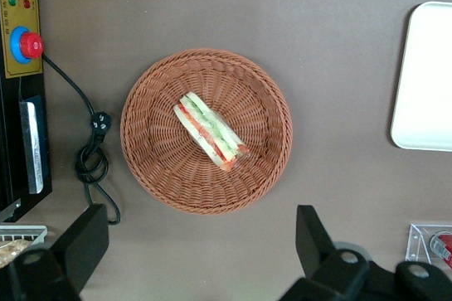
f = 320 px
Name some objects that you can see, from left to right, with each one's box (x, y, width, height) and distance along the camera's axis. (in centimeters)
1. round wicker basket: [121, 49, 171, 166], 60.1 cm
2. sandwich: [173, 92, 76, 80], 48.8 cm

